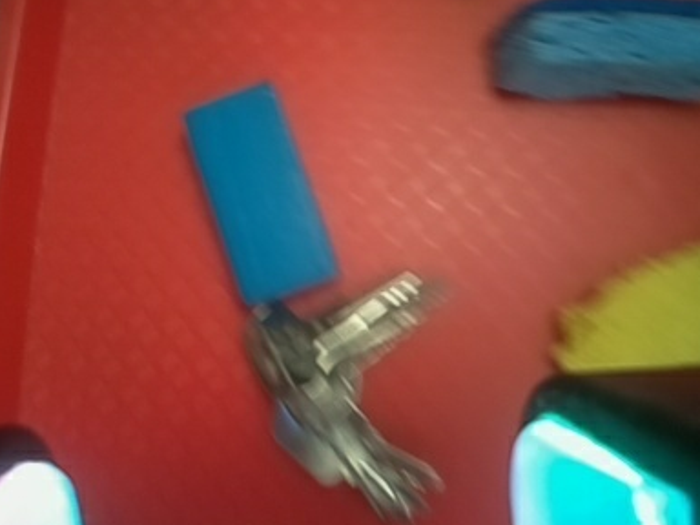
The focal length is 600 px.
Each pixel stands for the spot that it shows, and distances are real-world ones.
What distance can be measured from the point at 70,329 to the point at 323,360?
3.21 inches

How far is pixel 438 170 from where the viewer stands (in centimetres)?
18.8

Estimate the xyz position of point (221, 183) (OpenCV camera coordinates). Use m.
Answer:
(-0.038, -0.024, 0.177)

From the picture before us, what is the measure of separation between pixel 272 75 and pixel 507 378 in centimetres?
11.9

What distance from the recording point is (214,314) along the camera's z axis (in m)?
0.18

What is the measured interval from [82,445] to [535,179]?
0.16m

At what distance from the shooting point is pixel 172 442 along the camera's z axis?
0.18m

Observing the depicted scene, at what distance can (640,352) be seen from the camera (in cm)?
17.8

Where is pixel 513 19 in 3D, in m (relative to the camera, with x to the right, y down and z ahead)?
(0.048, -0.071, 0.176)

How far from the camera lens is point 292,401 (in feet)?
0.58

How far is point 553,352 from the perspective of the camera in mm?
184

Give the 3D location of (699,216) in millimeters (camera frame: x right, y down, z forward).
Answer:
(107, -14, 187)

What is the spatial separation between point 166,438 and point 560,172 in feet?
0.48

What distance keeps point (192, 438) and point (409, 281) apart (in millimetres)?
82

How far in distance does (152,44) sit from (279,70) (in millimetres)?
43

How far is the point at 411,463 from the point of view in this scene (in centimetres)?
18.1

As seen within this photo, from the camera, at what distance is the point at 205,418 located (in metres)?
0.18

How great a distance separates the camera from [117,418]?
0.599 ft
